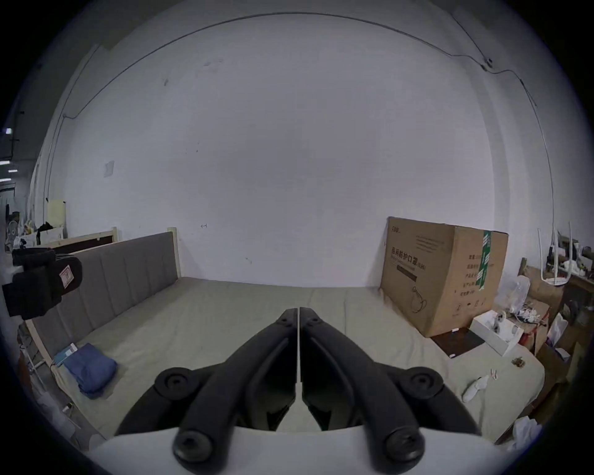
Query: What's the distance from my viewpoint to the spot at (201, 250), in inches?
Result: about 45.1 in
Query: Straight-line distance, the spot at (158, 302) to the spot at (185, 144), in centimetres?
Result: about 110.1 cm
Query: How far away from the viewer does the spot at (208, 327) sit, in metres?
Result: about 0.638 m
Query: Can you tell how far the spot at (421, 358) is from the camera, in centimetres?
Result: about 44.1 cm
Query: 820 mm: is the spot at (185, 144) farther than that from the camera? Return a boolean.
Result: true
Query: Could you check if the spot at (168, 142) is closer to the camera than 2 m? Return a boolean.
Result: true
